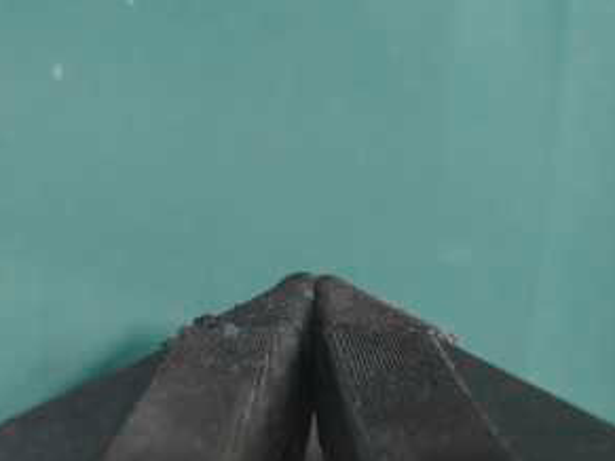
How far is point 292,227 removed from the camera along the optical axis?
0.43 m

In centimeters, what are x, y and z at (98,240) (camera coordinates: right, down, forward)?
(-6.7, 0.3, 43.2)

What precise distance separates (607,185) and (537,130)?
0.097 feet

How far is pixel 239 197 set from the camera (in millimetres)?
432

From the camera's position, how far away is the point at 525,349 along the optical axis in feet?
1.46

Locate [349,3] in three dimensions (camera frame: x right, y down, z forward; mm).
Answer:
(13, -71, 421)

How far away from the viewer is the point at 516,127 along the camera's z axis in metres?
0.43

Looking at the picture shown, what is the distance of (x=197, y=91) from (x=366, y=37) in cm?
5.6

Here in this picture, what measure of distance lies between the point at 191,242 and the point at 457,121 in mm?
94

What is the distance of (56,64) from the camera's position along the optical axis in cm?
42.0

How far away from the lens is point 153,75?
423 millimetres

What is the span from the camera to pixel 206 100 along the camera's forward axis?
0.42m

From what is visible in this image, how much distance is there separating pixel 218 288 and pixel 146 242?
0.091ft

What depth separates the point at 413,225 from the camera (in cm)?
43.6

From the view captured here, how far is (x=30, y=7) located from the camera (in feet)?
1.37

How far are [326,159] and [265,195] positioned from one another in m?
0.02

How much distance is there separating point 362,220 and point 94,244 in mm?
87

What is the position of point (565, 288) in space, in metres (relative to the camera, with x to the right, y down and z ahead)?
(0.085, 0.019, 0.443)
